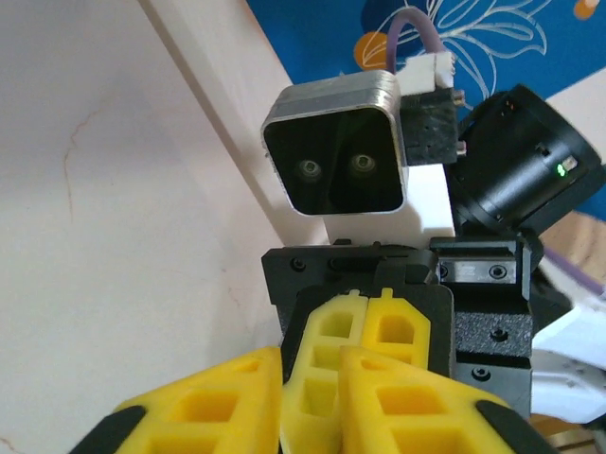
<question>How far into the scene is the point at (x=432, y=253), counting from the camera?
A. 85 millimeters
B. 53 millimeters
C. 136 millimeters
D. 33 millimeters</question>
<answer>C.</answer>
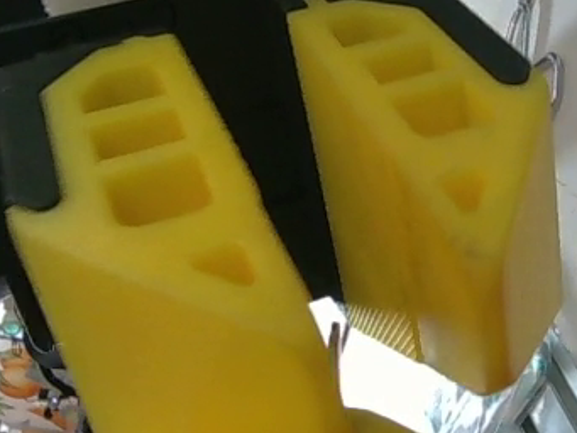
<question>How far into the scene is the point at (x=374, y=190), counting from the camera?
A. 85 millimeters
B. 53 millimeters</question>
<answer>A.</answer>
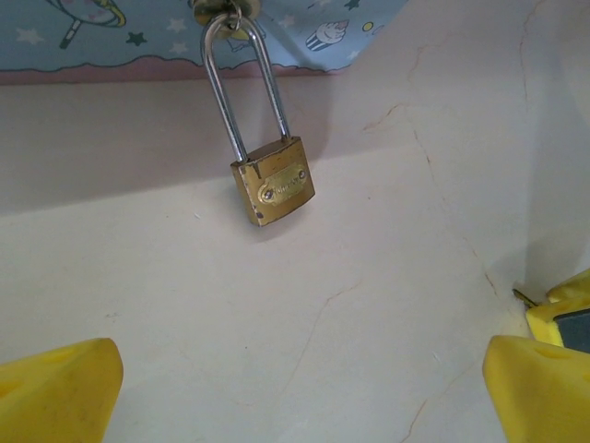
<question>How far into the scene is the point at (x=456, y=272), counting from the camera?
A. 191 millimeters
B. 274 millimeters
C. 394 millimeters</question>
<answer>A.</answer>
